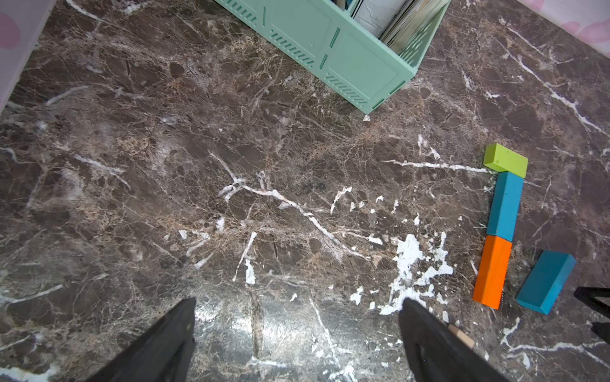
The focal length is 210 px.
the lime-green block at (500, 159) physical width	3.3 cm
